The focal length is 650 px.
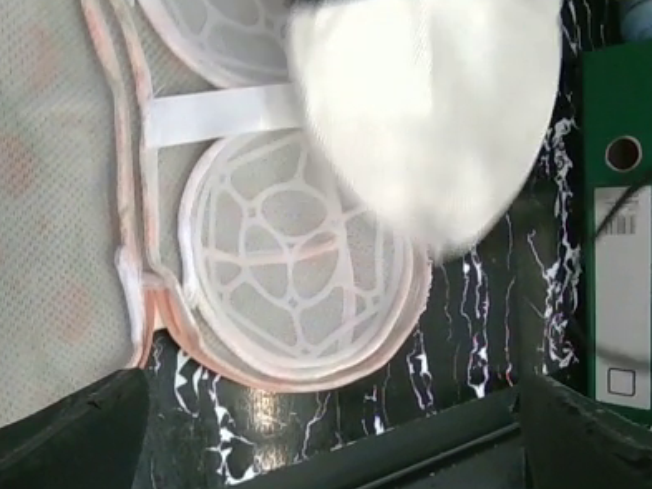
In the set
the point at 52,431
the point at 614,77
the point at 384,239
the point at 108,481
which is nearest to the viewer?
the point at 52,431

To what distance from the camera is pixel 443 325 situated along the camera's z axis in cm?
46.6

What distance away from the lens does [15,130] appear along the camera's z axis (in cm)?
29.5

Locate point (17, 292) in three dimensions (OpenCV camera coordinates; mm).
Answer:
(-140, 22, 296)

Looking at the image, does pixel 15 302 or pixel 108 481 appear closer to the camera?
pixel 108 481

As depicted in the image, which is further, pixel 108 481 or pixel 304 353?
pixel 304 353

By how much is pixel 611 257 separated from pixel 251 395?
1.126 ft

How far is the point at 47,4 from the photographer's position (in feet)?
0.993

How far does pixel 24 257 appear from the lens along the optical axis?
0.298 metres

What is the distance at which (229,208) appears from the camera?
0.349 m

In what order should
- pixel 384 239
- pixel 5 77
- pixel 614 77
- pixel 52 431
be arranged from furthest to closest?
1. pixel 614 77
2. pixel 384 239
3. pixel 5 77
4. pixel 52 431

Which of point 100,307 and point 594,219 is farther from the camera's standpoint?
point 594,219

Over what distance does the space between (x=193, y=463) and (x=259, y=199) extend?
0.150 metres

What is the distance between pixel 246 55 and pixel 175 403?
19.0 centimetres

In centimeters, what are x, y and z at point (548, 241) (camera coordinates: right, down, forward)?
(18.7, -0.2, 54.2)

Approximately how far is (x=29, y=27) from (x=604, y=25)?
49.0cm

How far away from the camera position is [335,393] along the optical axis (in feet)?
1.334

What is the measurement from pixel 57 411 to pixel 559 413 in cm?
9.0

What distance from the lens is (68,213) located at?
30.8cm

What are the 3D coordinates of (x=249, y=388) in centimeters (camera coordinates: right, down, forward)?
(-4.4, 8.3, 36.9)

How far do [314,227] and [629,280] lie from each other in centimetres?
30.2

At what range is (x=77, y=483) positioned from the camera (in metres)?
0.105

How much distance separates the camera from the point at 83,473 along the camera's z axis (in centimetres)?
10.8
